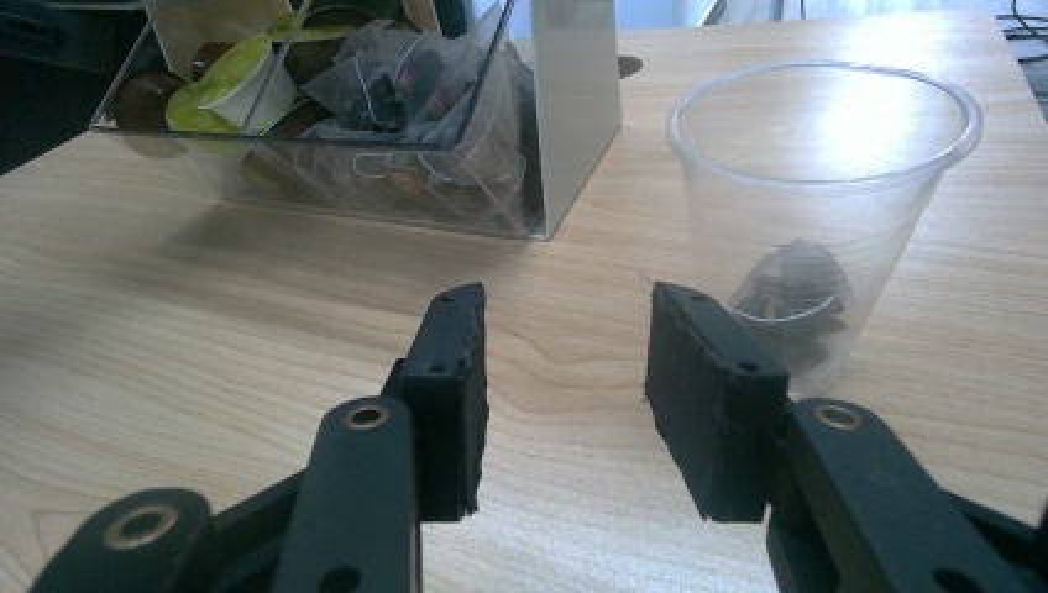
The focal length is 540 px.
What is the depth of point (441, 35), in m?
0.276
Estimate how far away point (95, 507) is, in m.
0.207
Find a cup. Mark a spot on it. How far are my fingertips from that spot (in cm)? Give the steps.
Where the fingertips would meet: pixel (565, 327), depth ≈ 11.2 cm
Cup: pixel (816, 144), depth ≈ 17.0 cm
Forward = object depth - fingertip depth = 17.0 - 11.2 = 5.8 cm
Right of the fingertips ≈ 8.5 cm
Down from the fingertips ≈ -5.5 cm
Total distance = √(forward² + right² + down²) = √(5.8² + 8.5² + (-5.5)²) = 11.7 cm
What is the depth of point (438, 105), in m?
0.255
